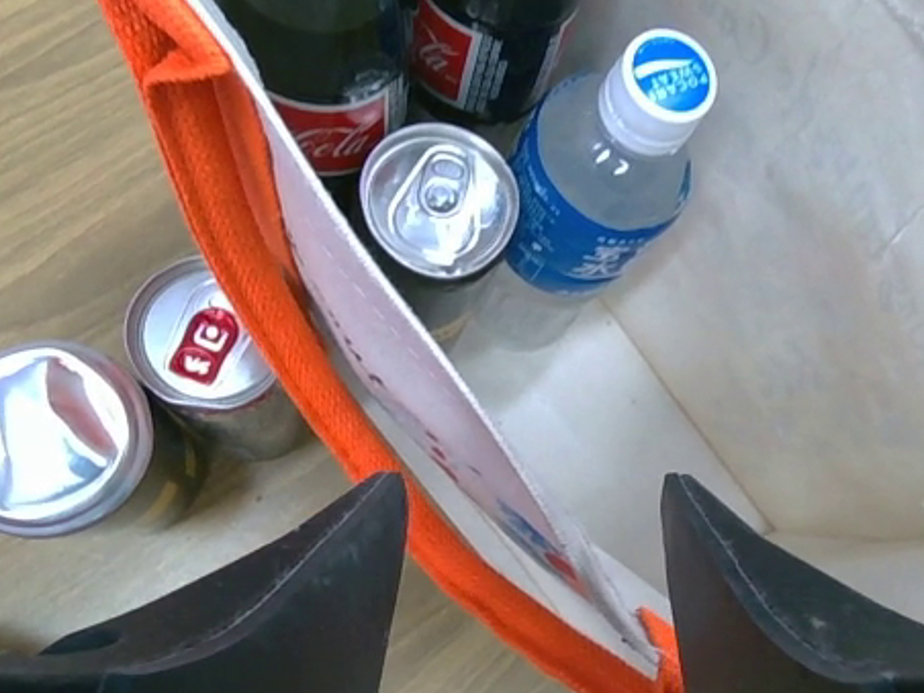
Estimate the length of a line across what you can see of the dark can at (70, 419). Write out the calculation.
Real size ~ 5.4 cm
Opposite edges: (70, 344), (70, 532)
Size in the image = 532 - 344 = 188 px
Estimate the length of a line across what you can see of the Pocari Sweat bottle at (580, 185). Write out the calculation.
Real size ~ 6.1 cm
Opposite edges: (512, 167), (679, 213)
Size in the image = sqrt((679 - 512)**2 + (213 - 167)**2) = 173 px
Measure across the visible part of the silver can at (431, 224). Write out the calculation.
Real size ~ 5.1 cm
Opposite edges: (360, 186), (497, 260)
Size in the image = sqrt((497 - 360)**2 + (260 - 186)**2) = 156 px
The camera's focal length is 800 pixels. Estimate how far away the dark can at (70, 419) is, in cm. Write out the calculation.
Distance from the camera = focal length * real size / size in the image = 800 * 5.4 / 188 = 23.0 cm
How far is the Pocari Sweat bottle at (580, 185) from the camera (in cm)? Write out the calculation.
Distance from the camera = focal length * real size / size in the image = 800 * 6.1 / 173 = 28.2 cm
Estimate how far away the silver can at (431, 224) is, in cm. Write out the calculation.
Distance from the camera = focal length * real size / size in the image = 800 * 5.1 / 156 = 26.2 cm
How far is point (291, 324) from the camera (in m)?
0.228
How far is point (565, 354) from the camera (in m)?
0.423
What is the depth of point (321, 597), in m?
0.100
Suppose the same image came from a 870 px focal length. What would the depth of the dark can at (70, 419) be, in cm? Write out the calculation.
Distance from the camera = focal length * real size / size in the image = 870 * 5.4 / 188 = 25.0 cm
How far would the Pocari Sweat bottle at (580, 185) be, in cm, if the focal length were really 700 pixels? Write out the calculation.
Distance from the camera = focal length * real size / size in the image = 700 * 6.1 / 173 = 24.7 cm
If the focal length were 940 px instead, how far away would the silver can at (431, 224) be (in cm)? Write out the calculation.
Distance from the camera = focal length * real size / size in the image = 940 * 5.1 / 156 = 30.7 cm
